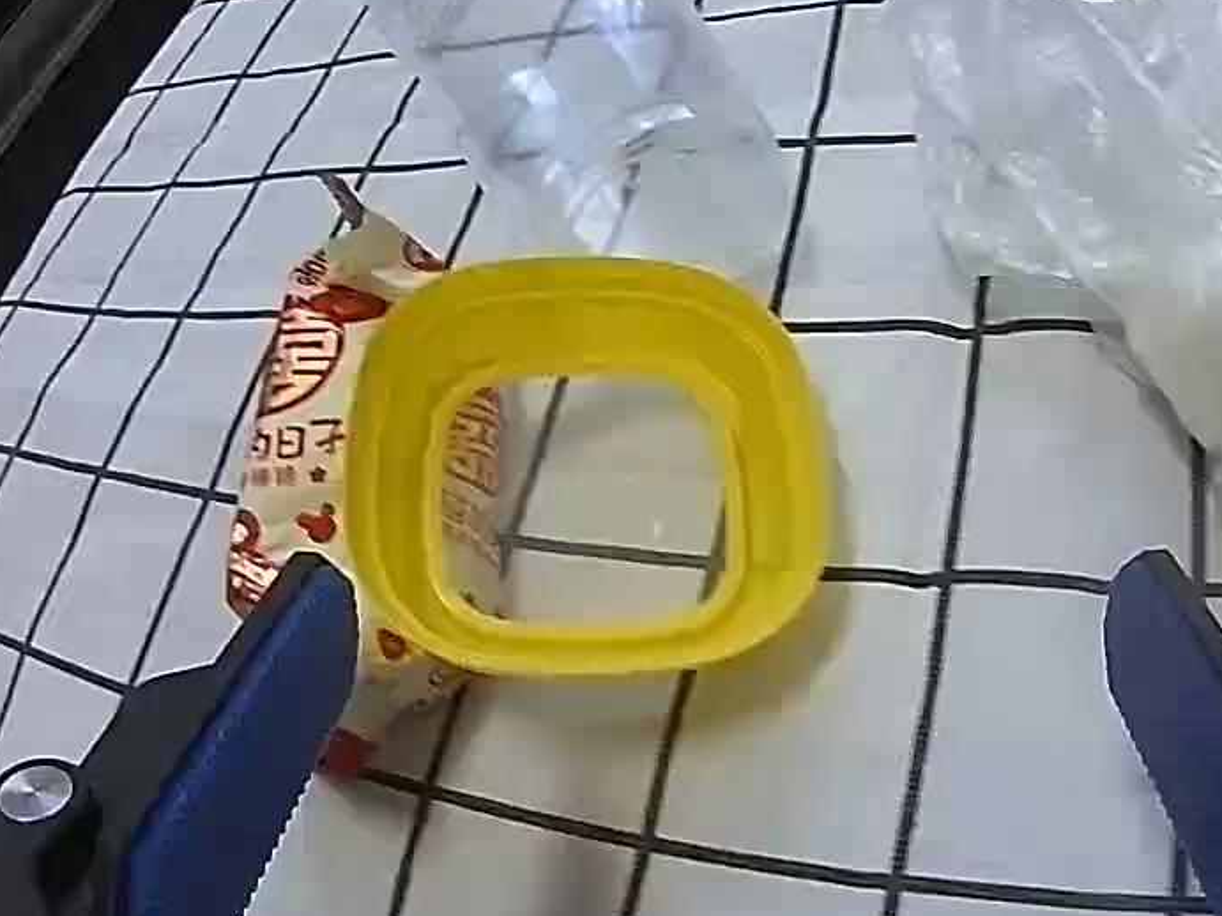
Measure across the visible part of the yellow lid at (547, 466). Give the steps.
True size ≈ 7.4 cm
Endpoints: (349, 466), (824, 466)
Size in pixels = 824 − 349 = 475 px
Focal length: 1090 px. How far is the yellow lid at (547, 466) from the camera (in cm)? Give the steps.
Distance from the camera = focal length × true size / size in pixels = 1090 × 7.4 / 475 = 17.0 cm
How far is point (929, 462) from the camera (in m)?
0.175
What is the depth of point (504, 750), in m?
0.163
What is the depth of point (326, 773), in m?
0.168
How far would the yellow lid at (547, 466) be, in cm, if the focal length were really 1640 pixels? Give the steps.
Distance from the camera = focal length × true size / size in pixels = 1640 × 7.4 / 475 = 25.5 cm
